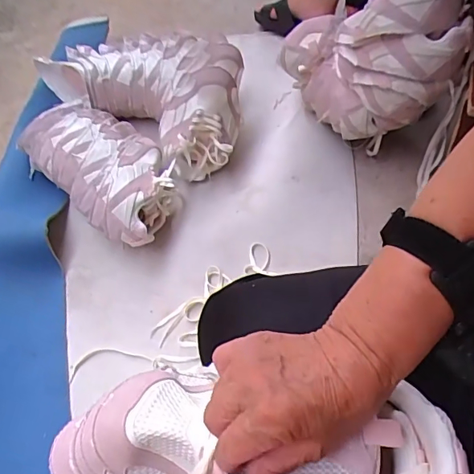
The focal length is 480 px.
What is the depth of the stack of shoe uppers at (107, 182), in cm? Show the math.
Endpoints: (43, 112), (163, 225)
Actual size ~ 32.4 cm
Apparent size = sqrt((163 - 43)**2 + (225 - 112)**2) = 165 px
Distance = focal length * actual size / apparent size = 480 * 32.4 / 165 = 94.3 cm
